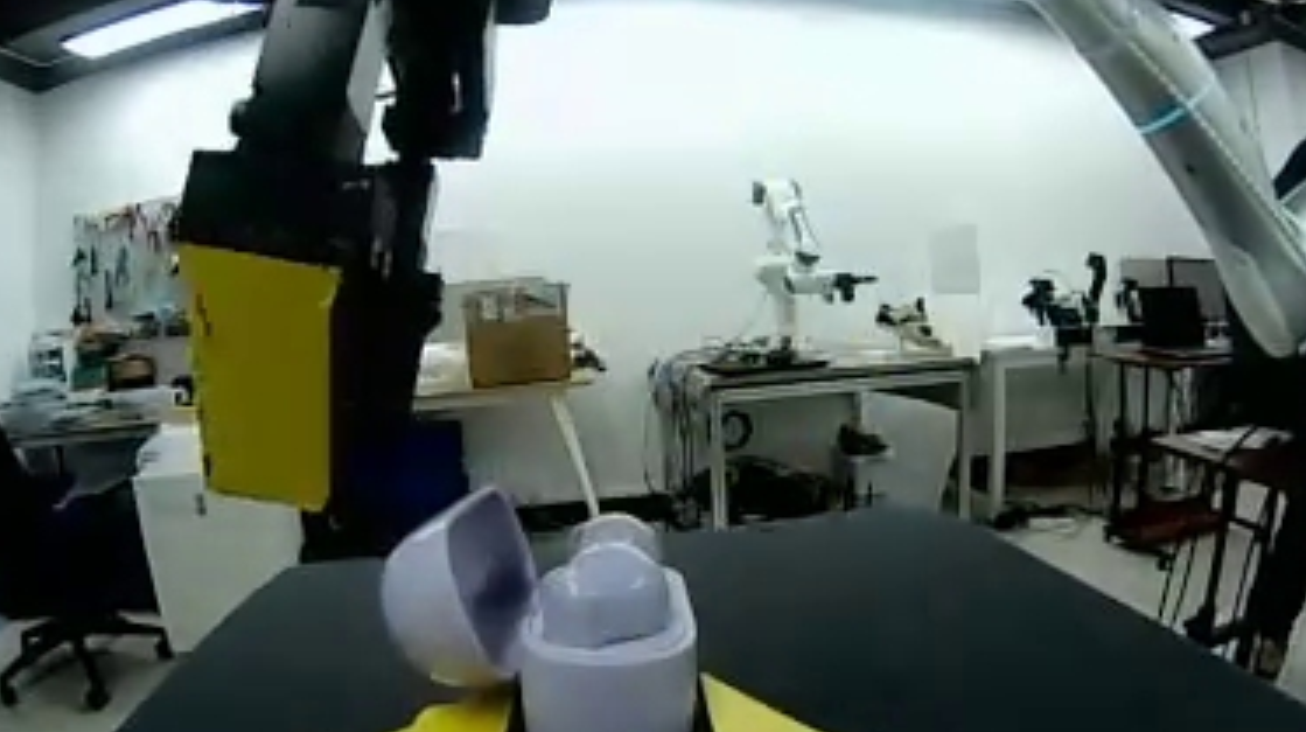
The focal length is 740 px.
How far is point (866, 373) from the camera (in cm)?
228.8
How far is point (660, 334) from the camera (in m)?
3.081
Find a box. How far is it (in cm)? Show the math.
Location: (512, 320)
Edge pixels: (512, 283), (521, 384)
Span in pixels = √((521 - 512)² + (384 - 283)²) = 101 px
Actual span ≈ 34.8 cm
Distance from the camera = focal length · actual span / span in pixels = 740 · 34.8 / 101 = 255.0 cm
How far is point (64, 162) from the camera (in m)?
2.873
